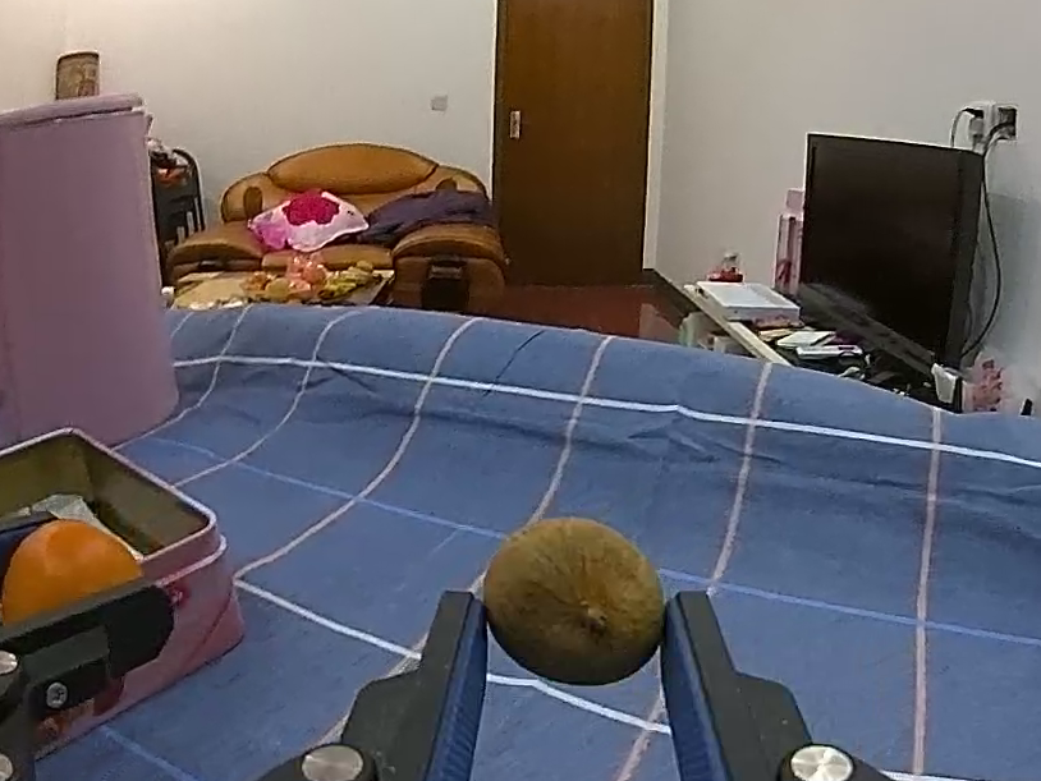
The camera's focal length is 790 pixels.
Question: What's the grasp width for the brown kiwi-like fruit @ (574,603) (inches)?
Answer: Around 1.1 in.

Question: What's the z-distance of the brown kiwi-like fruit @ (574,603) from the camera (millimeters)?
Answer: Around 113 mm.

